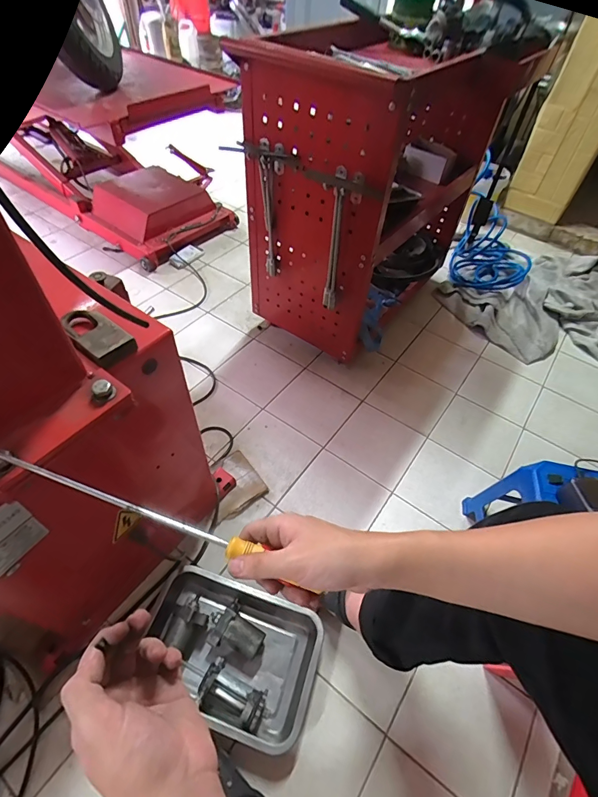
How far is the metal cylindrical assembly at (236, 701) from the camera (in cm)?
65.8
